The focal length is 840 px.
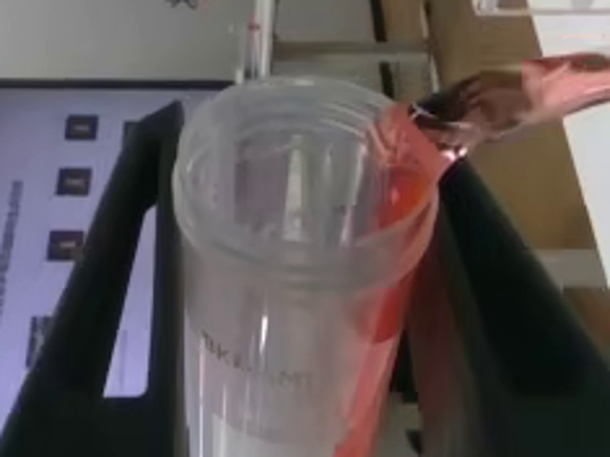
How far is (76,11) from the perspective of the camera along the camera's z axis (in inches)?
159.13

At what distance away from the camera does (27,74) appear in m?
3.853

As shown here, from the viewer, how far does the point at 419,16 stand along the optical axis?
3.625m

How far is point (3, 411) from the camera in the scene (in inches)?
109.78

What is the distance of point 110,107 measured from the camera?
3.410 m

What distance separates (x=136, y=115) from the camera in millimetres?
3411

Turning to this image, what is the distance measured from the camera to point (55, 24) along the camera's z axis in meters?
3.999
